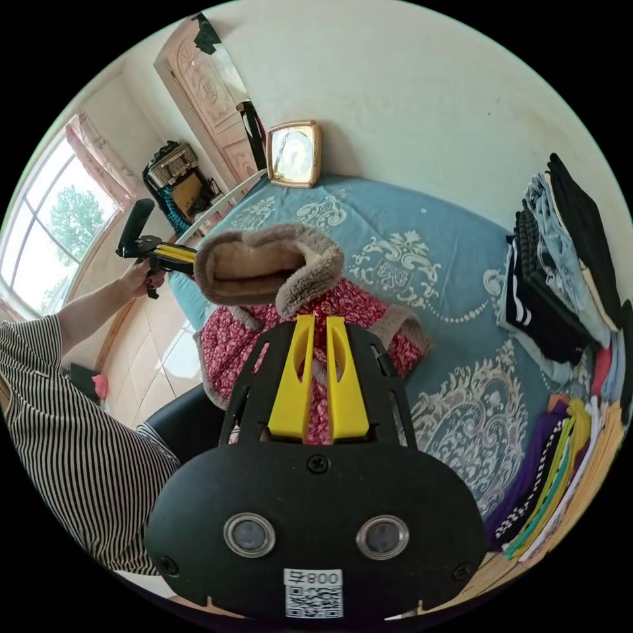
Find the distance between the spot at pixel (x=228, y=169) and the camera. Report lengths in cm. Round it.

It's 158 cm away.

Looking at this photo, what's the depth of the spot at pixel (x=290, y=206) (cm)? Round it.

The spot at pixel (x=290, y=206) sits about 87 cm away.

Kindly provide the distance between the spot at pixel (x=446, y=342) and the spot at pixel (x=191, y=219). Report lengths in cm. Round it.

The distance is about 297 cm.

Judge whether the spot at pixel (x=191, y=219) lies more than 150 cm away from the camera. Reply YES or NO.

YES

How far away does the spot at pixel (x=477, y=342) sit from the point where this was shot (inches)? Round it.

The camera is 16 in from the spot at pixel (x=477, y=342).

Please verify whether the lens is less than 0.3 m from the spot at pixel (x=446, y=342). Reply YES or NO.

NO

